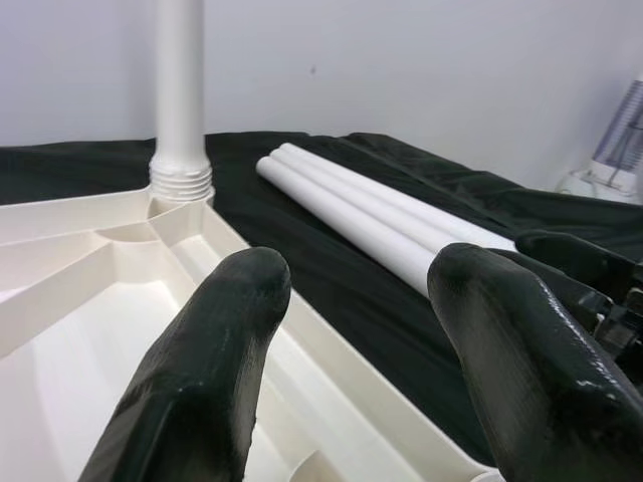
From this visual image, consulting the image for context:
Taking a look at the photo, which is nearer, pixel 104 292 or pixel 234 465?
pixel 234 465

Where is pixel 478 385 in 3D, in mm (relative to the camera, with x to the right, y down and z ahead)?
(29, 28, 78)

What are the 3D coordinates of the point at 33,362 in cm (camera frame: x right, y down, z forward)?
(-15.8, 6.7, 22.0)

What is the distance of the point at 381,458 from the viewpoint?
201 mm

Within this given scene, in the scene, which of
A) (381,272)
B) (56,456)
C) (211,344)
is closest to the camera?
(211,344)

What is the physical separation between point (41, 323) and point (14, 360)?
0.025 m

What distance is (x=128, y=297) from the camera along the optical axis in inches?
10.73

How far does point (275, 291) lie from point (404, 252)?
26.4 cm

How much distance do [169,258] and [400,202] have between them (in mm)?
234

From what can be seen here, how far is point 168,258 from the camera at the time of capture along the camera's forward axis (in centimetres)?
27.9

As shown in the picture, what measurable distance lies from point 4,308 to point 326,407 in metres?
0.181

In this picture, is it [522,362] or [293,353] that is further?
[293,353]

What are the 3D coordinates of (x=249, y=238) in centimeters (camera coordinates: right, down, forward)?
(-6.9, 0.0, 37.2)

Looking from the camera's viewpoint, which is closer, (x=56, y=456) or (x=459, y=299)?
(x=459, y=299)

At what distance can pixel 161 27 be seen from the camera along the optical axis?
0.287 meters

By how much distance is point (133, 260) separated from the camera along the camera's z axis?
28.5 centimetres

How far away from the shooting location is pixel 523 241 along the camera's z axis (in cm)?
27.0

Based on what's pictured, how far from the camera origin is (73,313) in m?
0.255

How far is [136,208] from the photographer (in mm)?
329

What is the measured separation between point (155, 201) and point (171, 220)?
3.5 centimetres

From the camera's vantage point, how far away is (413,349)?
0.272 metres

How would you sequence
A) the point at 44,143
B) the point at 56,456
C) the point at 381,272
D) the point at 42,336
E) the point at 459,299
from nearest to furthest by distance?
the point at 459,299
the point at 56,456
the point at 42,336
the point at 381,272
the point at 44,143

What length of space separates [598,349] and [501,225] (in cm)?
47.9
